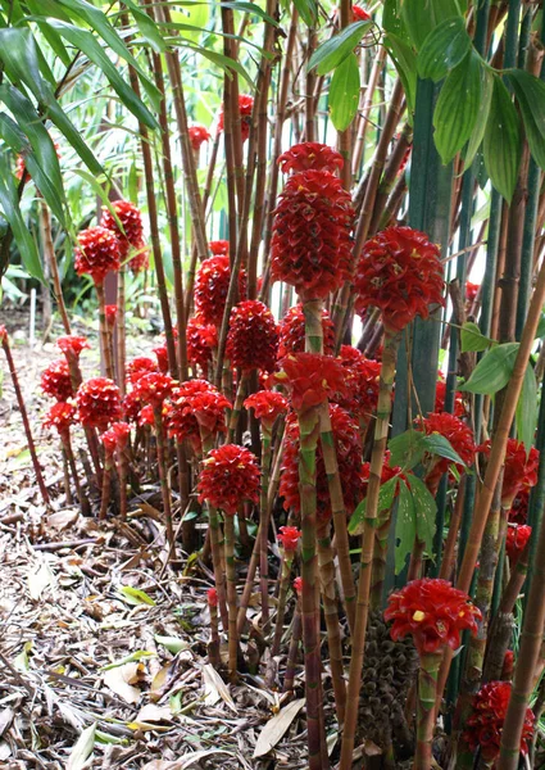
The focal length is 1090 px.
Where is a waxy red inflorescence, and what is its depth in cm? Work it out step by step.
Pixel: (399, 276)
Edges: (393, 331), (405, 227)
Size in pixels = √((405 − 393)² + (331 − 227)²) = 105 px
Real size ≈ 9.9 cm
Depth = focal length × real size / size in pixels = 1090 × 9.9 / 105 = 102.8 cm
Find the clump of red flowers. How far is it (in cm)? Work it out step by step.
Pixel: (312, 234)
Edges: (309, 298), (316, 171)
Size in pixels = √((316 − 309)² + (298 − 171)²) = 127 px
Real size ≈ 12.7 cm
Depth = focal length × real size / size in pixels = 1090 × 12.7 / 127 = 109.0 cm
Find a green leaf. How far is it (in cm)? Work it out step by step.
Pixel: (502, 141)
Edges: (498, 76), (508, 202)
Size in pixels = √((508 − 498)² + (202 − 76)²) = 126 px
Real size ≈ 12.3 cm
Depth = focal length × real size / size in pixels = 1090 × 12.3 / 126 = 106.4 cm
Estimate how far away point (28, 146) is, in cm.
102.8
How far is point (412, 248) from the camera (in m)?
1.033
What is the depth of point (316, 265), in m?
1.086
